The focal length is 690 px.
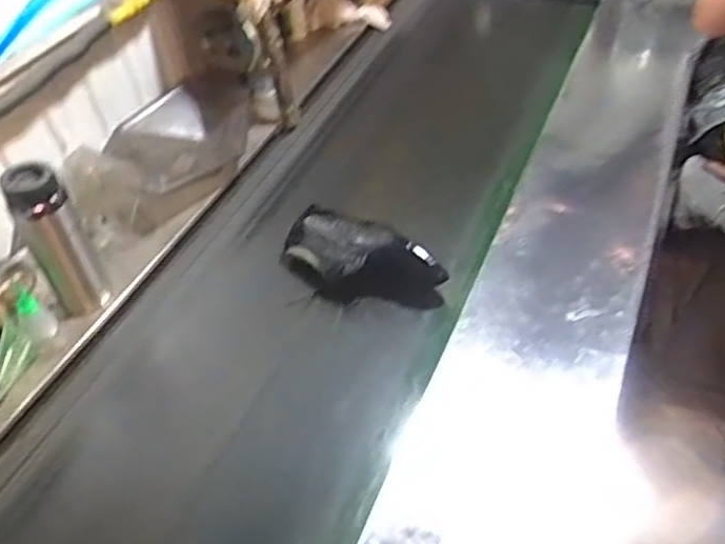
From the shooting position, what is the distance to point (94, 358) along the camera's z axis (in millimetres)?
1033

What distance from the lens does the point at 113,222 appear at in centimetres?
111.4

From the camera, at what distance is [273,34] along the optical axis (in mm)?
1170

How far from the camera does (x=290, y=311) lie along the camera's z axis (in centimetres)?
106.0

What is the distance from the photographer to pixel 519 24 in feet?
4.476

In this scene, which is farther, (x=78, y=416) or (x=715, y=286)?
(x=715, y=286)

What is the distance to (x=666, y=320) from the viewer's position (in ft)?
4.679

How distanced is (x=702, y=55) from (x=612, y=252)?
39.0 cm

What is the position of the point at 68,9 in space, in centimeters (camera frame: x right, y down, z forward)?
(-46.4, -41.4, 108.0)

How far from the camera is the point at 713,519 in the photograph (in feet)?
4.969

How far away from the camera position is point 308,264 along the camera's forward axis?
1068 mm

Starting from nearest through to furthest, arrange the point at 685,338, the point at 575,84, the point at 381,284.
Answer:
the point at 381,284, the point at 575,84, the point at 685,338

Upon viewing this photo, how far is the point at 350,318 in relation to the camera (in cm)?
104.5

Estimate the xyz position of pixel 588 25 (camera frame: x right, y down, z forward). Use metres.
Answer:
(0.454, -0.494, 1.364)

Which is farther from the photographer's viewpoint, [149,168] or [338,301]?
[149,168]

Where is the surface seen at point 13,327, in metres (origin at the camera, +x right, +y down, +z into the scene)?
(-0.479, 0.076, 0.944)

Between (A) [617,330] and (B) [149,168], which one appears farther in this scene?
(B) [149,168]

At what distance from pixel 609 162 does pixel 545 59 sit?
11.06 inches

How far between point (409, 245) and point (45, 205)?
50.9cm

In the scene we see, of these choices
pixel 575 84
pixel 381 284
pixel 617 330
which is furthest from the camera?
pixel 575 84

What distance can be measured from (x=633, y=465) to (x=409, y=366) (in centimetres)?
88.9

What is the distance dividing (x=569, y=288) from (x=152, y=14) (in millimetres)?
884

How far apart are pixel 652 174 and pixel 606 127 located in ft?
0.464
